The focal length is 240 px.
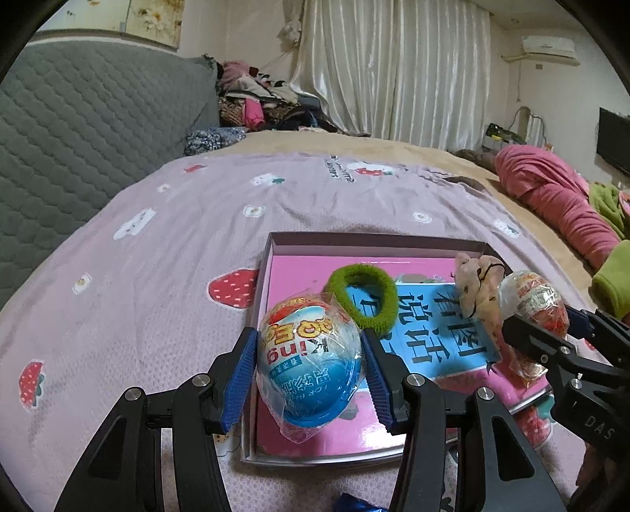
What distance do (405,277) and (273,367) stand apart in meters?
0.209

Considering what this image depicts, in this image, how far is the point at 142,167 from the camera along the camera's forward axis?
597mm

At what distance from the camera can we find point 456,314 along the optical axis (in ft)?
0.715

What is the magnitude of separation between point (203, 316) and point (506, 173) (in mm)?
998

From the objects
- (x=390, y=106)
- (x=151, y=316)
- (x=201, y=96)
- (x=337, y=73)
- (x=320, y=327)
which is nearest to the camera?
(x=320, y=327)

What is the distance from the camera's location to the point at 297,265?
26.6 centimetres

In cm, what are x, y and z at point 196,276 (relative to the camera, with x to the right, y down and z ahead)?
(-12.4, 0.7, 24.3)

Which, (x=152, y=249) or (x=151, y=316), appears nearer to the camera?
(x=151, y=316)

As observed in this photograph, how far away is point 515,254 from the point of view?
313 mm

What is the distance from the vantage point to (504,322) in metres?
0.113

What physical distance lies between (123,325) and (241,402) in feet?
0.581

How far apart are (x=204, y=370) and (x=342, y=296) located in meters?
0.130

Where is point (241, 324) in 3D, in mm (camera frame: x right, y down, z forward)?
(-61, 48, 205)

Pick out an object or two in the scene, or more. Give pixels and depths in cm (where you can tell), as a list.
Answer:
- shallow box [378,239]: 28.0 cm
- grey quilted headboard [79,118]
- pink strawberry-print blanket [158,244]: 28.0 cm
- pale plush toy [478,288]: 18.0 cm
- green fuzzy hair ring [360,295]
- rolled pink blanket [559,197]

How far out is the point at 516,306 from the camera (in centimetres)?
10.9

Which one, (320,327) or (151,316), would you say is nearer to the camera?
(320,327)

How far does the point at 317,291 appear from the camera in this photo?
23.8cm

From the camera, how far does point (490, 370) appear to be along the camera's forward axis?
0.537 feet
